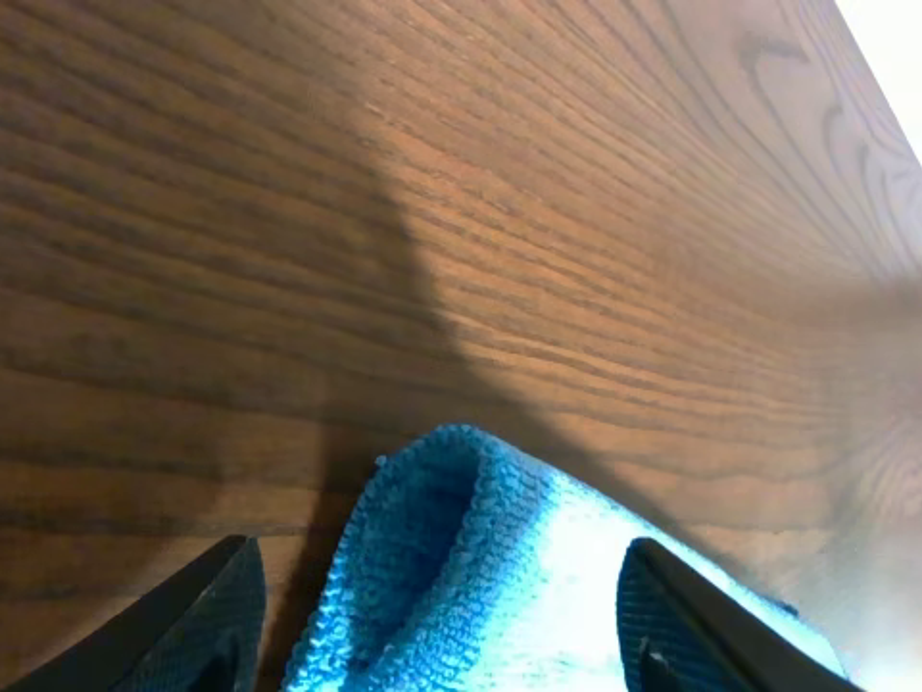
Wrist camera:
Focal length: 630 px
What's the depth to the blue cloth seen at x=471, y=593, in centimetres? Round it.
From where the picture was taken, the blue cloth is about 11 centimetres away.
